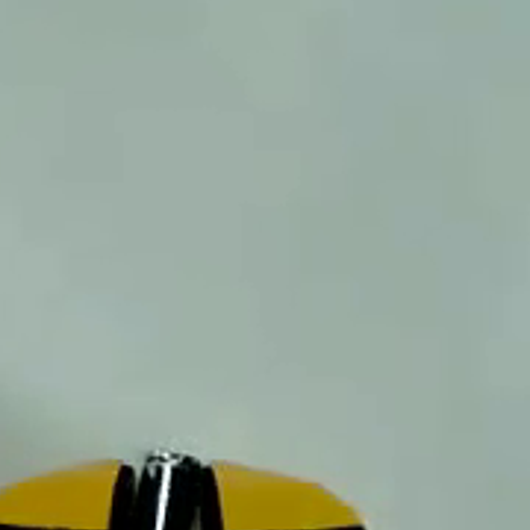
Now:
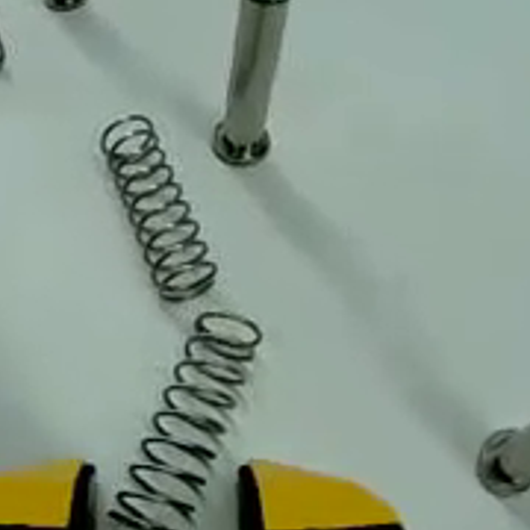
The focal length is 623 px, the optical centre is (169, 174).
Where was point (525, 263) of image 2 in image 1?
[119, 452]
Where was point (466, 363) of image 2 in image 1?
out of view
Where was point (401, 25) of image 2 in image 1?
[2, 100]
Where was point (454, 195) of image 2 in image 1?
[22, 367]
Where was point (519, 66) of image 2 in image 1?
[168, 114]
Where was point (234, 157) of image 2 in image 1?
out of view
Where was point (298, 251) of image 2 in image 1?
out of view
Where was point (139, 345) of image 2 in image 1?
out of view
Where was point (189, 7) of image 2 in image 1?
out of view
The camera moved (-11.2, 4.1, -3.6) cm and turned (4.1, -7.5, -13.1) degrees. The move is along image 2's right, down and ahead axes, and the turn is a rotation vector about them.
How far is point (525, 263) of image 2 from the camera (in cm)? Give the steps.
Match in image 1: (119, 452)
Lens distortion: too large to triangulate
Depth: about 15.7 cm
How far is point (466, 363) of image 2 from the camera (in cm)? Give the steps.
Match in image 1: out of view, so can't triangulate
Depth: about 13.8 cm
